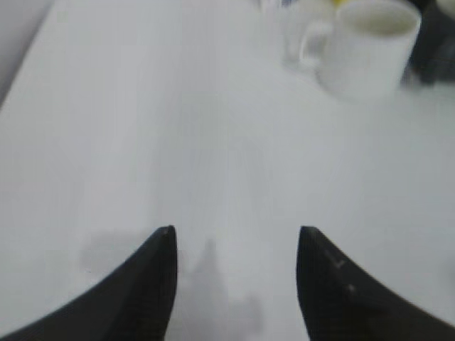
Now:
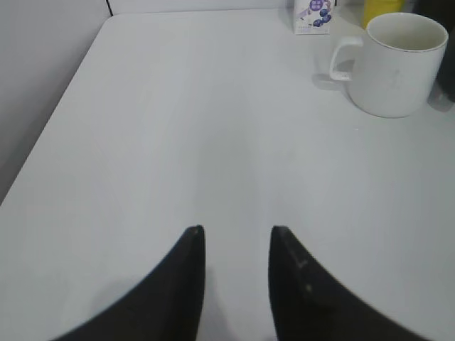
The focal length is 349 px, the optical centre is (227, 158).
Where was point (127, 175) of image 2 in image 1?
[87, 194]
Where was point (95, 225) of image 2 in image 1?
[54, 255]
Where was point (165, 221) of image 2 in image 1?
[130, 245]
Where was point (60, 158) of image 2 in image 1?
[11, 177]
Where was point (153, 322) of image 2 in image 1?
on the gripper
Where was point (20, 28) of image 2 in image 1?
out of view
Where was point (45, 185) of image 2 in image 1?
out of view
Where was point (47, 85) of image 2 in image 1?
out of view
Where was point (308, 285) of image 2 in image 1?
on the gripper
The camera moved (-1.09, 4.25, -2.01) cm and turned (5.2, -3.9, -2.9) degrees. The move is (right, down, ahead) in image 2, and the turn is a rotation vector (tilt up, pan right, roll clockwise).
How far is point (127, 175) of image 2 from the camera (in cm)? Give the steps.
Match in image 1: (87, 194)
Lens distortion: small
Corrected for the turn = (87, 194) rotated by (-5.2, 3.9, 2.9) degrees = (110, 219)
Shift in y = 219 - 175 = 44 px
Pixels from centre = 219 - 158 = 61 px
Depth = (focal length * move down - pixels from centre * move ahead) / shift = (349 * 4.25 - 61 * (-2.01)) / 44 = (1483.25 - (-122.61)) / 44 = 1605.86 / 44 = 36.5 cm
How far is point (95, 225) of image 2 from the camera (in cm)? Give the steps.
Match in image 1: (54, 255)
Lens distortion: small
Corrected for the turn = (54, 255) rotated by (-5.2, 3.9, 2.9) degrees = (73, 278)
Shift in y = 278 - 225 = 53 px
Pixels from centre = 278 - 158 = 120 px
Depth = (focal length * move down - pixels from centre * move ahead) / shift = (349 * 4.25 - 120 * (-2.01)) / 53 = (1483.25 - (-241.2)) / 53 = 1724.45 / 53 = 32.5 cm
